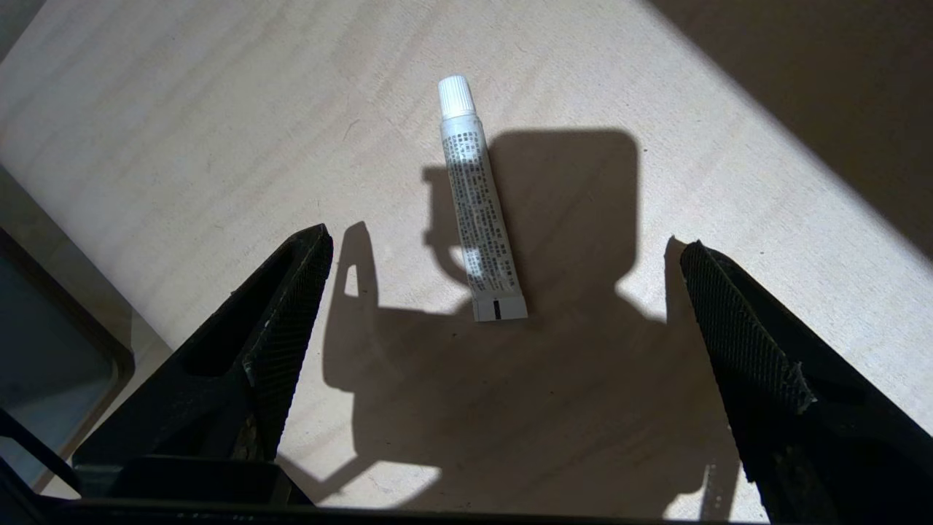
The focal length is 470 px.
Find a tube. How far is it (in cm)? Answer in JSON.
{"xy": [497, 296], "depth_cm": 14.7}
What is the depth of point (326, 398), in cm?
16.0
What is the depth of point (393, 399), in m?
0.157
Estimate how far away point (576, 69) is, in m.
0.143
